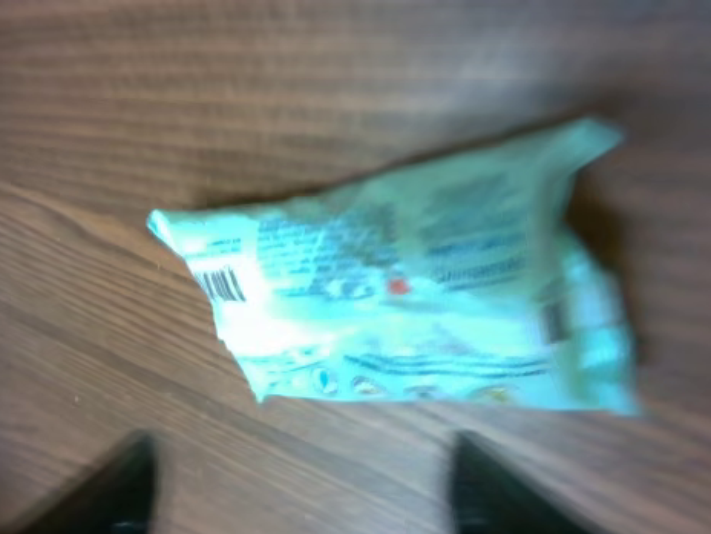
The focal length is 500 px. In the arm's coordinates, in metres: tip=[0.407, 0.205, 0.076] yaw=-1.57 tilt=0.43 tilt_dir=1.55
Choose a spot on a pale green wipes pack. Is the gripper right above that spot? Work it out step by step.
Pale green wipes pack: pixel (408, 286)
Spot straight below the gripper: (379, 330)
Gap right in the picture ≈ 0.007 m
Gap up in the picture ≈ 0.017 m
Picture right, in the arm's axes = (cos(yaw), sin(yaw)) = (cos(-1.57), sin(-1.57)) = (0.001, -1.000)
Picture up, in the arm's axes = (-sin(yaw), cos(yaw)) = (1.000, 0.001)
Move = gap right × picture right + gap up × picture up = 0.007 × (0.001, -1.000) + 0.017 × (1.000, 0.001) = (0.017, -0.007) m
New position = tip + move = (0.407, 0.205) + (0.017, -0.007) = (0.424, 0.198) m
Distance to move = √(0.017² + (-0.007)²) = 0.018 m
Lined up (within 0.02 m)? 0.018 < 0.02, so yes
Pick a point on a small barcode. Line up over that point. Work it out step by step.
Small barcode: pixel (218, 281)
Spot straight below the gripper: (379, 330)
Gap right in the picture ≈ -0.050 m
Gap up in the picture ≈ 0.007 m
Picture right, in the arm's axes = (cos(yaw), sin(yaw)) = (cos(-1.57), sin(-1.57)) = (0.001, -1.000)
Picture up, in the arm's axes = (-sin(yaw), cos(yaw)) = (1.000, 0.001)
Move = gap right × picture right + gap up × picture up = -0.050 × (0.001, -1.000) + 0.007 × (1.000, 0.001) = (0.007, 0.050) m
New position = tip + move = (0.407, 0.205) + (0.007, 0.050) = (0.414, 0.255) m
Distance to move = √(0.007² + 0.050²) = 0.050 m
Already lined up (within 0.02 m)? 0.050 ≥ 0.02, so no
